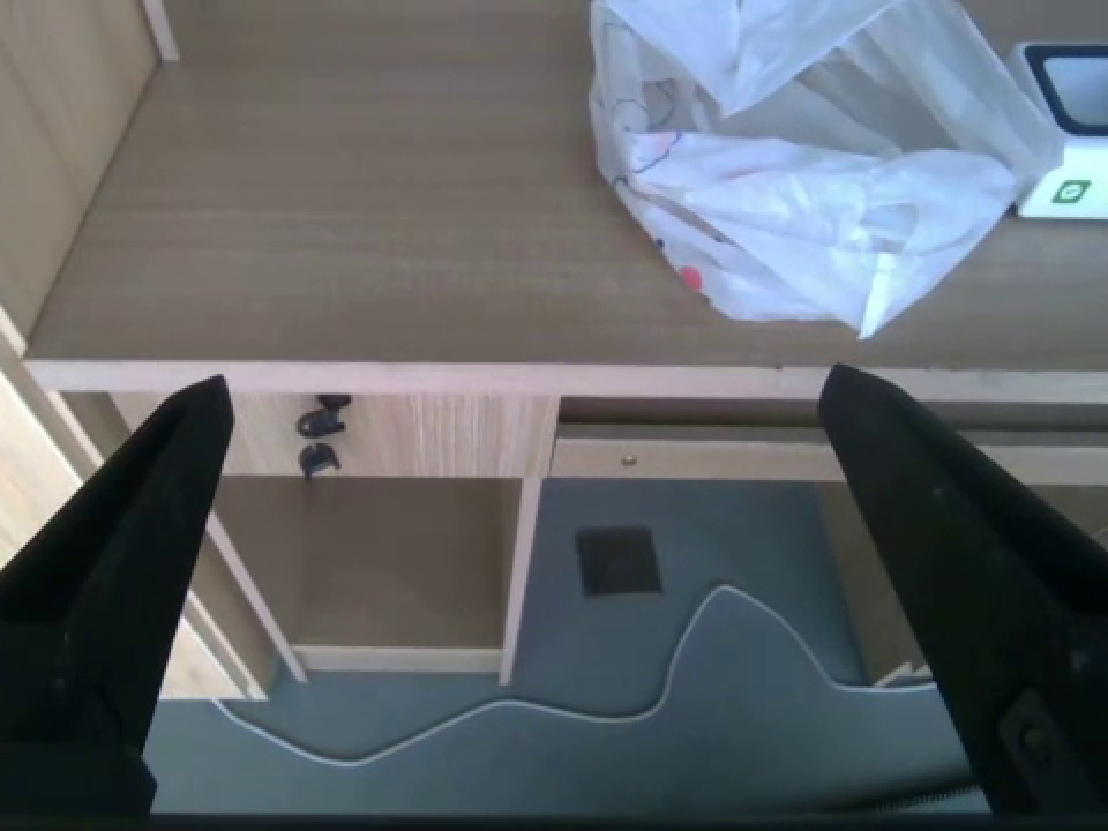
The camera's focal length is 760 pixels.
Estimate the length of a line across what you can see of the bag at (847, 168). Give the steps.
Real size ≈ 26.9 cm
Endpoints: (601, 168), (1053, 168)
Size in the image = 1053 - 601 = 452 px
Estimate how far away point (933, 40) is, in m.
0.483
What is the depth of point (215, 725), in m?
0.993
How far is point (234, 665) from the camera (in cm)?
87.3
